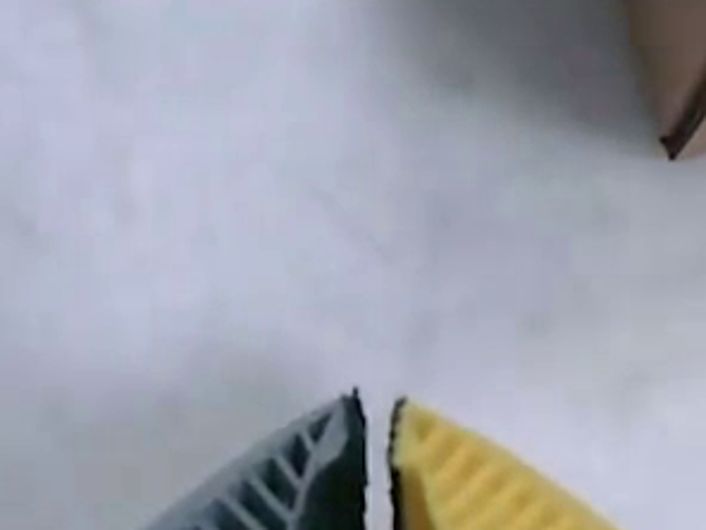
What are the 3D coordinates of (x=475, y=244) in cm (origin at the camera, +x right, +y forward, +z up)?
(1.7, 15.1, 0.3)

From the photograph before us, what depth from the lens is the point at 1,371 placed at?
0.520 feet

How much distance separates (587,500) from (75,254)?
80 mm

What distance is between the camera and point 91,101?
0.531 feet

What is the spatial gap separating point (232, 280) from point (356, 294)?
18mm

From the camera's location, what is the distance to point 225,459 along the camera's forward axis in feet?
0.50

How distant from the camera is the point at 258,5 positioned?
0.525ft

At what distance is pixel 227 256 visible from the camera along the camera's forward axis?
156 millimetres

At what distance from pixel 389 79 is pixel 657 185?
4.1cm

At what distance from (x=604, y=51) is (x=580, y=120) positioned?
0.01m

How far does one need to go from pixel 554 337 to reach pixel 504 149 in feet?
0.09

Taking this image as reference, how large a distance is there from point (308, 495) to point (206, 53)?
0.08 m

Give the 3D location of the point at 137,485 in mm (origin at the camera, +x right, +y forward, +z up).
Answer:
(-30, 153, -31)

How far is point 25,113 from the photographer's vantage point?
163 millimetres

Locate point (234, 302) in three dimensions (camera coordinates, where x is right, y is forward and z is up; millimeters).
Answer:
(-17, 155, -5)

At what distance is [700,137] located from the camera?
0.14 meters

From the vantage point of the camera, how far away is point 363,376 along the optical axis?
15.1cm

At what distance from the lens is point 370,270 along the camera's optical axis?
0.500 ft
